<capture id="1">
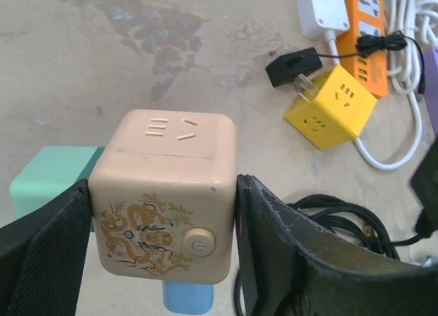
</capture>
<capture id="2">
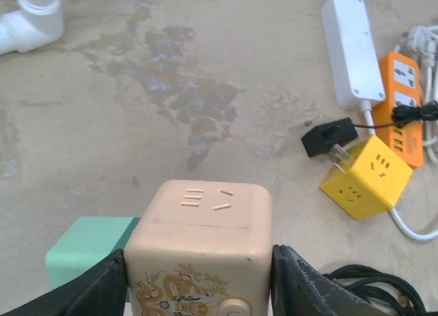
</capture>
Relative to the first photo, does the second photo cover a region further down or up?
Up.

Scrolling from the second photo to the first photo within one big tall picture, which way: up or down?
Down.

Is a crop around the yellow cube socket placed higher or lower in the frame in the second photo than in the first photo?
Lower.

